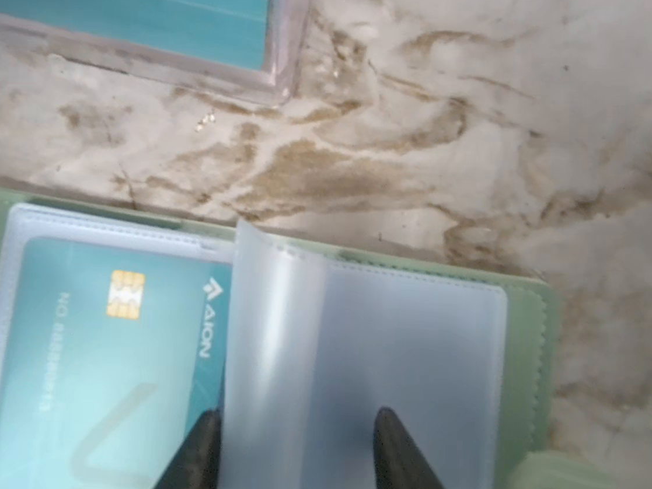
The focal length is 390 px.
Vertical offset of the teal card near column 115, row 359 w.r.t. gripper axis, gripper frame.
Answer:
up: 12 mm
What's the distance to the teal card near column 115, row 359 from the camera position?
Answer:
98 mm
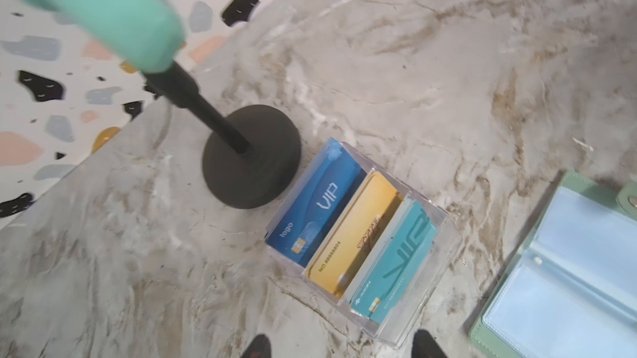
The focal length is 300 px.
What's the distance to the thin teal plastic credit card near column 403, row 247 from the camera position?
Answer:
221 mm
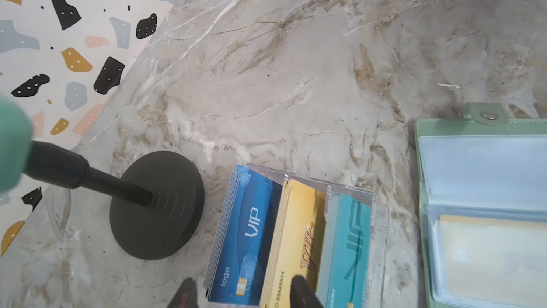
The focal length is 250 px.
What's the distance to the golden yellow credit card near column 295, row 253 from the camera position?
Answer:
182 mm
